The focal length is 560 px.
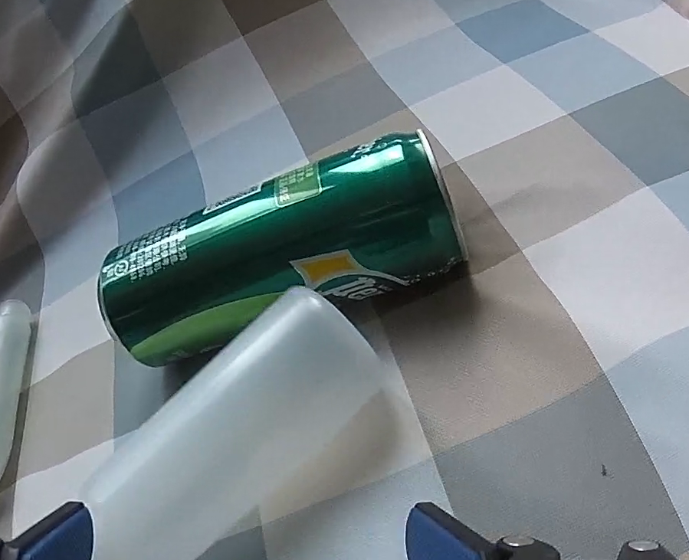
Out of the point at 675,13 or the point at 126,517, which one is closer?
the point at 126,517

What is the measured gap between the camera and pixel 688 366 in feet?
0.515

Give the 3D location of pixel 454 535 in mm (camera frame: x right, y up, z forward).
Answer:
(24, -50, 106)

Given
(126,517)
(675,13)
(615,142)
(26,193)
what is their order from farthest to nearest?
(26,193), (675,13), (615,142), (126,517)

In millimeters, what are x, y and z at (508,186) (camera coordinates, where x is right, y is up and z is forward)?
(70, 41, 235)

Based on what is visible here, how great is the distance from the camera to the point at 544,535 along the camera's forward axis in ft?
0.470

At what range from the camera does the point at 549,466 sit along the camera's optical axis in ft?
0.511

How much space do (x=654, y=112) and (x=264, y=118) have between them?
0.221 meters

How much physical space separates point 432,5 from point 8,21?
306mm

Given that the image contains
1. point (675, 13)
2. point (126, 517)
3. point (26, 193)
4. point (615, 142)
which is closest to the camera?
point (126, 517)

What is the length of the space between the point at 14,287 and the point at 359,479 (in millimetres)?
286

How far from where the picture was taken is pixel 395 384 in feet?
0.634

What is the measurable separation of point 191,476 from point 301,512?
0.040m

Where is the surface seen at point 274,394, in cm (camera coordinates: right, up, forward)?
(-2.0, -3.4, 16.5)

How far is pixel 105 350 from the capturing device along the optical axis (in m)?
0.262

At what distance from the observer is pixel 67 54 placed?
359mm

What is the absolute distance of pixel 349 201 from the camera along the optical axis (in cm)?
19.0

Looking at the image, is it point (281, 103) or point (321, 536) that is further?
point (281, 103)

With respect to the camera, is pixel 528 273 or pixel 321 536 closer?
pixel 321 536

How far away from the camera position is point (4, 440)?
0.790 ft

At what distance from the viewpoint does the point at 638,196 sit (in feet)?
0.675

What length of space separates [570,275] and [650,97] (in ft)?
0.388
